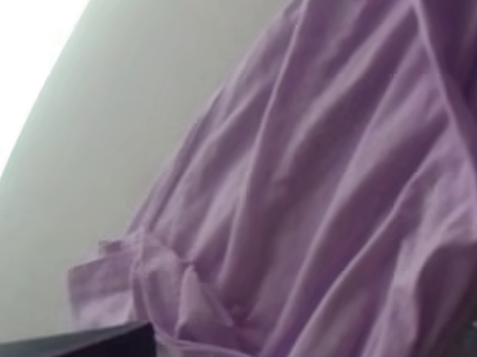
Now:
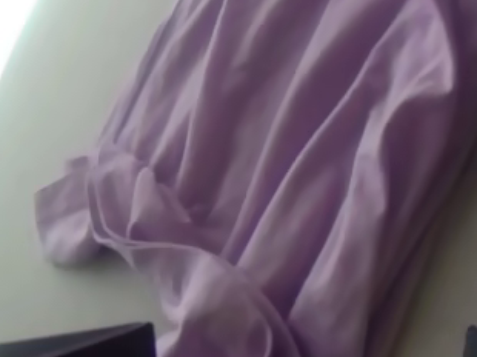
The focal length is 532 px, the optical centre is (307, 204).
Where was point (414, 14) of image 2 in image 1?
[447, 154]
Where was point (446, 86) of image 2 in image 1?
[475, 235]
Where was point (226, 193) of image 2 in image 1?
[266, 298]
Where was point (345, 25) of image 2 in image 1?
[383, 156]
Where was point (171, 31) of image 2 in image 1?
[207, 125]
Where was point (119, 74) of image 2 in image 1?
[152, 159]
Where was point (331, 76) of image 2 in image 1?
[368, 204]
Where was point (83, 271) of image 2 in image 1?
hidden
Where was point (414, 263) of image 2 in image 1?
out of view
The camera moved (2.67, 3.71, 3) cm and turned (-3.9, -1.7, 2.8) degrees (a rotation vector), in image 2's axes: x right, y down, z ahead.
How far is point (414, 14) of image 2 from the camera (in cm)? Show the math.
Same point in image 1: (447, 154)
Lens distortion: too large to triangulate
Depth by eye ≈ 21.0 cm
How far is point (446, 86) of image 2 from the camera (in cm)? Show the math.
Same point in image 1: (475, 235)
Lens distortion: too large to triangulate
Depth by eye ≈ 18.2 cm
